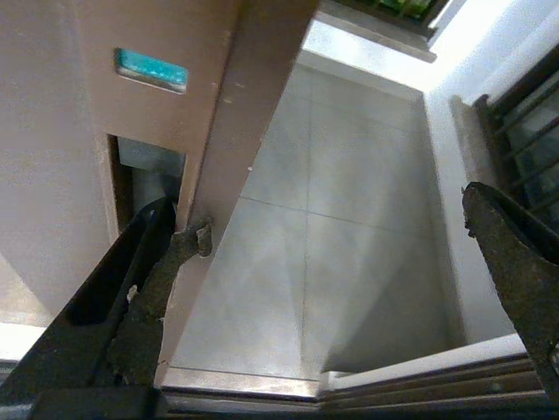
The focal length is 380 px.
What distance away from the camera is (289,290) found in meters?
1.236

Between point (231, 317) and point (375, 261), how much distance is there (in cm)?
55.5

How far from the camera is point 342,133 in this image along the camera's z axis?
155.8 cm

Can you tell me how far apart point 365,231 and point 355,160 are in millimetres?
308

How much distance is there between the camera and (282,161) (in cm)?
142.5

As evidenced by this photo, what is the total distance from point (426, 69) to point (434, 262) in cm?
89.6

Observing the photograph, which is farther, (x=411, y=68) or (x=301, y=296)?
(x=411, y=68)

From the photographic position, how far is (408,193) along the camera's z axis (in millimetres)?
1514

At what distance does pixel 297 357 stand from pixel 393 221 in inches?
25.13

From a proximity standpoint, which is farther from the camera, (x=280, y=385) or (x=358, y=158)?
(x=358, y=158)

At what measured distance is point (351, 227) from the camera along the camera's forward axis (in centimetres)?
138.9

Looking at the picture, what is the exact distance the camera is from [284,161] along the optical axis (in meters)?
1.428

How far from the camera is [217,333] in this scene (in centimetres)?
113.0

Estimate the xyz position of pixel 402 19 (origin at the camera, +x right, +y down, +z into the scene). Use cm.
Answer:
(54.0, -83.9, 161.4)

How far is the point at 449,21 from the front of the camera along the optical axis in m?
1.500

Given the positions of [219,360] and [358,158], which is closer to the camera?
[219,360]

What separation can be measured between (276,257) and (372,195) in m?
0.481

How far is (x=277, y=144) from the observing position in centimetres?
145.3

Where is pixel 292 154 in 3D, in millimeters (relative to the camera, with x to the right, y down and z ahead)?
(52, -216, 1450)

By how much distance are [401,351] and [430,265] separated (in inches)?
13.86

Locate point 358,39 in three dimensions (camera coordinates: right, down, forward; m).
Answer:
(0.342, -0.731, 1.585)
